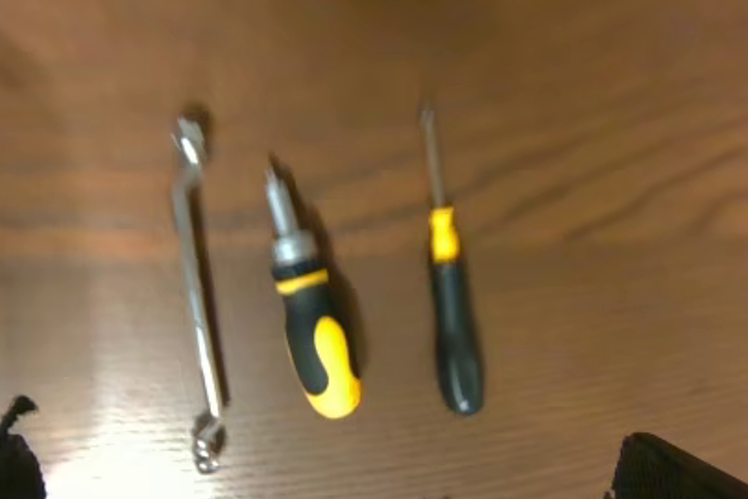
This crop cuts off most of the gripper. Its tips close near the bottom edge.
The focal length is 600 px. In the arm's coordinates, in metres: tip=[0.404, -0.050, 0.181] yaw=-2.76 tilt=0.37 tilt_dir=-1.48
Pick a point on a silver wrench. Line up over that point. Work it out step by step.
Silver wrench: pixel (189, 133)
Spot straight below the gripper: (277, 305)
Gap right in the image ≈ -0.042 m
Gap up in the image ≈ 0.081 m
Image right, in the arm's axes = (cos(yaw), sin(yaw)) = (cos(-2.76), sin(-2.76)) = (-0.928, -0.372)
Image up, in the arm's axes = (-sin(yaw), cos(yaw)) = (0.372, -0.928)
Move = gap right × image right + gap up × image up = -0.042 × (-0.928, -0.372) + 0.081 × (0.372, -0.928) = (0.069, -0.060) m
Target = tip + move = (0.404, -0.050) + (0.069, -0.060) = (0.473, -0.110) m
Distance to move = √(0.069² + (-0.060)²) = 0.091 m
Lined up before moving (within 0.02 m)? 0.091 ≥ 0.02, so no
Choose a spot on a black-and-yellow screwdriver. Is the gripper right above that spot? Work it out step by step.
Black-and-yellow screwdriver: pixel (320, 346)
Spot straight below the gripper: (277, 305)
Gap right in the image ≈ 0.018 m
Gap up in the image ≈ -0.014 m
Image right, in the arm's axes = (cos(yaw), sin(yaw)) = (cos(-2.76), sin(-2.76)) = (-0.928, -0.372)
Image up, in the arm's axes = (-sin(yaw), cos(yaw)) = (0.372, -0.928)
Move = gap right × image right + gap up × image up = 0.018 × (-0.928, -0.372) + (-0.014) × (0.372, -0.928) = (-0.022, 0.006) m
Target = tip + move = (0.404, -0.050) + (-0.022, 0.006) = (0.382, -0.044) m
Distance to move = √((-0.022)² + 0.006²) = 0.023 m
Lined up (within 0.02 m)? 0.023 ≥ 0.02, so no
